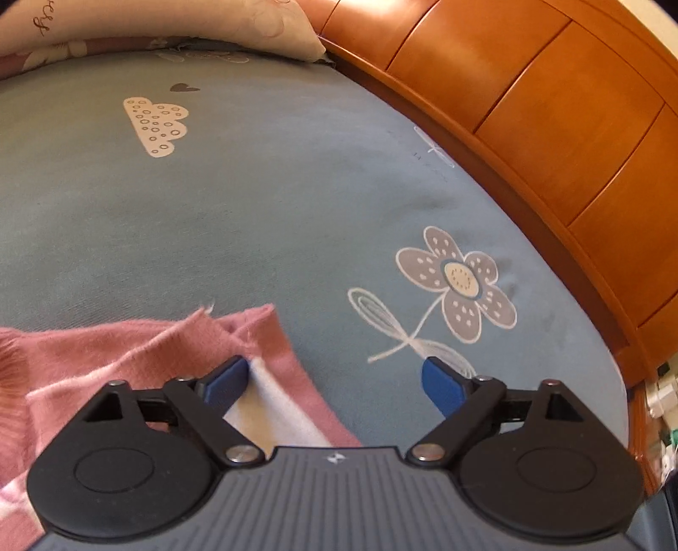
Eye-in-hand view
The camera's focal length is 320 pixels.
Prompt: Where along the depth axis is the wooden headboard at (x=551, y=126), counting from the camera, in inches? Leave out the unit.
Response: 16.5

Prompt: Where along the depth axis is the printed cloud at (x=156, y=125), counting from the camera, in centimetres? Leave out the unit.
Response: 24.3

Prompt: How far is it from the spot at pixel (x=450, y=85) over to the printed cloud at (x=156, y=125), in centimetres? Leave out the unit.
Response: 54.8

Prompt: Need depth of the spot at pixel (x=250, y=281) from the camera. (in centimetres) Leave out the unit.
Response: 19.4

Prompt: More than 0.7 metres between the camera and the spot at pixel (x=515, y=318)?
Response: No

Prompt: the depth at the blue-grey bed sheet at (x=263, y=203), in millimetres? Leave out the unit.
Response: 242

